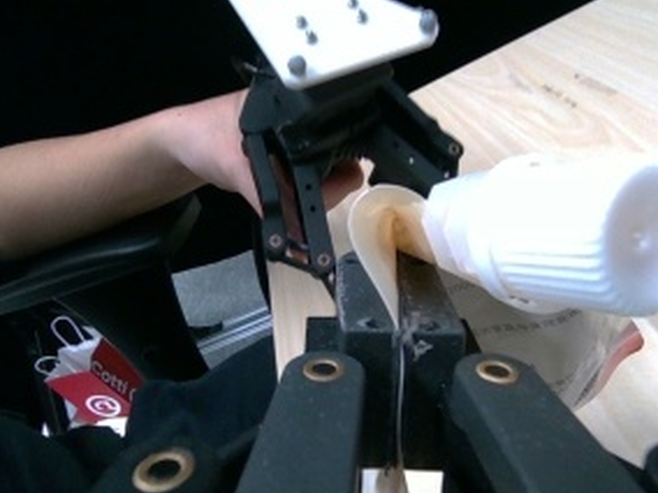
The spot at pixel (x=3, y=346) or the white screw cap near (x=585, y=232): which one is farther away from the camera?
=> spot at pixel (x=3, y=346)
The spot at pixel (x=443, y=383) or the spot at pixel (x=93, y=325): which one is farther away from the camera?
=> spot at pixel (x=93, y=325)
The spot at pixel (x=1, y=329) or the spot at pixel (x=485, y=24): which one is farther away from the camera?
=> spot at pixel (x=1, y=329)
